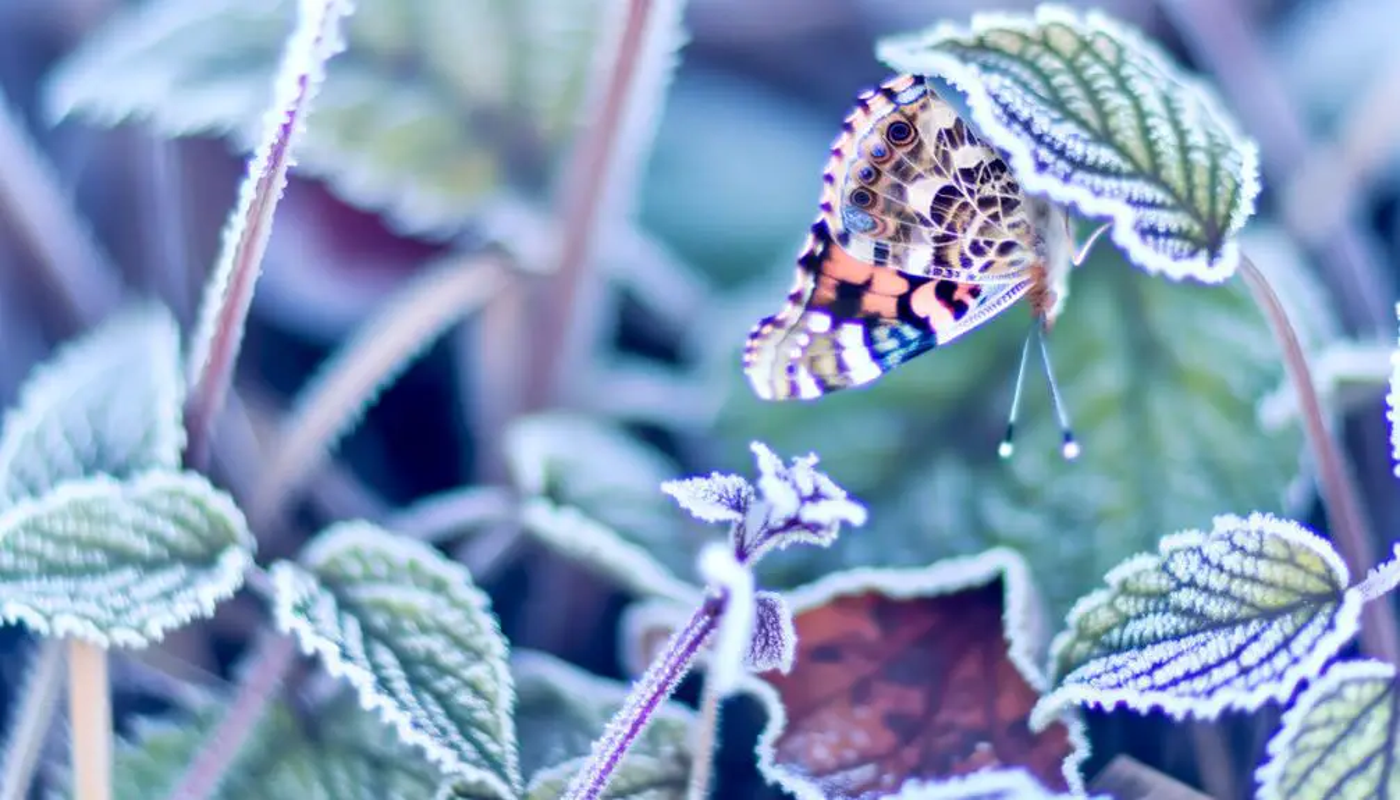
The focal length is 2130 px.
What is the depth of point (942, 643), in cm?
21.2
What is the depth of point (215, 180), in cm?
28.0
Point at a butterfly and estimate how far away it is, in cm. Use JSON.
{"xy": [912, 253], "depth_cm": 19.2}
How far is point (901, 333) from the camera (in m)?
0.194
